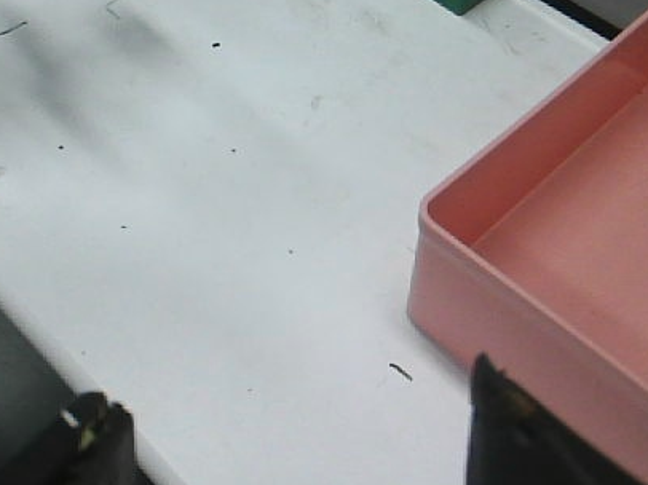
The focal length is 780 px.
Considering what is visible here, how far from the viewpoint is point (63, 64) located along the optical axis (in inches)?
22.42

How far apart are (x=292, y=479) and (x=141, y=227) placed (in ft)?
0.609

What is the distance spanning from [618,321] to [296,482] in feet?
0.716

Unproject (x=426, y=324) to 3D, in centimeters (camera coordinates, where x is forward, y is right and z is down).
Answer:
(46.0, 5.9, 4.7)

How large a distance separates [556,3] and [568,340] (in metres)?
0.383

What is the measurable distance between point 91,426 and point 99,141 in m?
0.462

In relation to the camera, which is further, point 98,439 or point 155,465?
point 155,465

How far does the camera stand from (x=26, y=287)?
463mm

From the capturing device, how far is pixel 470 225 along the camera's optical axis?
0.478 metres

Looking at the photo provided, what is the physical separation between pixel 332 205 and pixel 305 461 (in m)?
0.175

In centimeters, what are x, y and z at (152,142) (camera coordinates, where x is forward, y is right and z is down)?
(53.7, -11.9, -6.9)

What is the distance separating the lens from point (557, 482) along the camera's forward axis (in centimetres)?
8.5

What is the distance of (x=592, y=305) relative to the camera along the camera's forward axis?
0.491 meters

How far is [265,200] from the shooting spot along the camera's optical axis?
52.0cm

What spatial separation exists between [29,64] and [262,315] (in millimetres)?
267

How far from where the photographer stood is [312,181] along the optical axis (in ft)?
1.751

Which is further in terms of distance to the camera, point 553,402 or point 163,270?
point 163,270

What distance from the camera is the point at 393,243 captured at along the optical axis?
50.9 centimetres

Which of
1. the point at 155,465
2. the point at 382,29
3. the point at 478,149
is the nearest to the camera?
the point at 155,465

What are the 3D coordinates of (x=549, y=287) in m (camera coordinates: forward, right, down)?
(0.494, 0.139, 0.028)

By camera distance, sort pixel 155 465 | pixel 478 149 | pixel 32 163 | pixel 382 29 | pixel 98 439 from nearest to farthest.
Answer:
pixel 98 439 < pixel 155 465 < pixel 32 163 < pixel 478 149 < pixel 382 29

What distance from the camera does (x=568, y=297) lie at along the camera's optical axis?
49.2 cm

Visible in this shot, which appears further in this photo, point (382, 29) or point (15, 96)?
point (382, 29)
